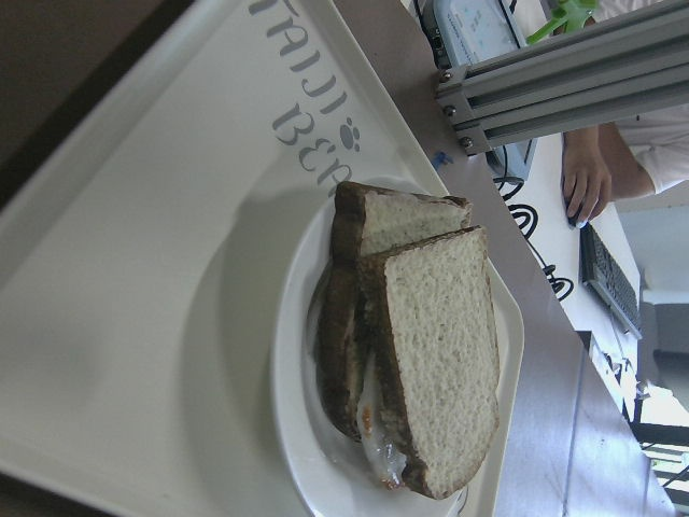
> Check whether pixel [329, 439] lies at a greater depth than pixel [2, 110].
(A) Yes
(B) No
(A)
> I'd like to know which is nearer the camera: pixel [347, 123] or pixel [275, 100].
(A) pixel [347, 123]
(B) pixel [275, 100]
(B)
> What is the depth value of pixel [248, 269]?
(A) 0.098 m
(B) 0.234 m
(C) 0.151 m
(B)
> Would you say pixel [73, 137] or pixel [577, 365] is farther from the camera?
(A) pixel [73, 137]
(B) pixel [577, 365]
(B)
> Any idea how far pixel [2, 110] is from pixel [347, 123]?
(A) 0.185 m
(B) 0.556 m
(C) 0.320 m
(A)
